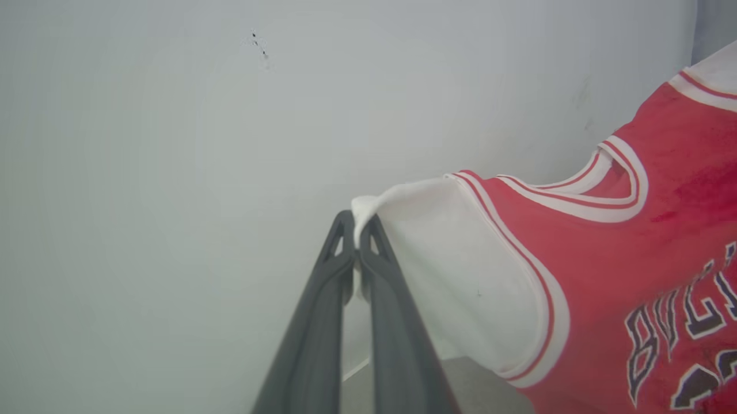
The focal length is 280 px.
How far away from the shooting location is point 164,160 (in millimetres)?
361

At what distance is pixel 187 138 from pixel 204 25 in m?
0.140

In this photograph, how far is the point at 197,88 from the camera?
0.351 metres

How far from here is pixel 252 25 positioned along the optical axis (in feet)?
1.144

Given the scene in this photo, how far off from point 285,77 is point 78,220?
0.322 m

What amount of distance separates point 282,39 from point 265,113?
97 mm

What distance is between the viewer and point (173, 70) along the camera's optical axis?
338mm

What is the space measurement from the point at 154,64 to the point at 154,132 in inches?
3.22

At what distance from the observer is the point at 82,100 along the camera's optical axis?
31.6cm

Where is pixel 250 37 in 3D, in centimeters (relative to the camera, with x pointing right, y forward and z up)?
(-14.5, 35.2, 20.5)

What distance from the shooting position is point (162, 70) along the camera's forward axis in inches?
13.16

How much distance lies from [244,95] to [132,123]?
0.138 metres

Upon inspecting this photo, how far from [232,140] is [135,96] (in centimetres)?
12.0

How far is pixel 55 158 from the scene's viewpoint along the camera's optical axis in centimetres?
31.9

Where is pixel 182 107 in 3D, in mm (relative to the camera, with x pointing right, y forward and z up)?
(-230, 351, 116)

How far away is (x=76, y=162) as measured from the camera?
32.8cm

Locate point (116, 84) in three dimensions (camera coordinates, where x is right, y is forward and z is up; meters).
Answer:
(-0.296, 0.324, 0.138)

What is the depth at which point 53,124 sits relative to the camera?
0.313m
